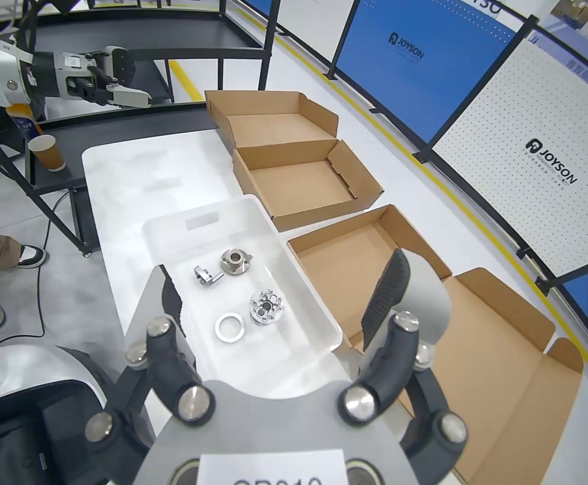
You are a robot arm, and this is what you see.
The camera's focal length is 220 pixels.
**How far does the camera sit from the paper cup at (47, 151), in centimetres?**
62.7 cm.

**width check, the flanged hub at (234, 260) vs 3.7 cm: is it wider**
Yes.

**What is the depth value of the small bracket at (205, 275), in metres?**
0.387 m.

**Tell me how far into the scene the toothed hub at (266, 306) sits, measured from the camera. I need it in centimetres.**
38.7 cm.

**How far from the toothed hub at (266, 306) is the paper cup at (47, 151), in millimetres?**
811 mm.

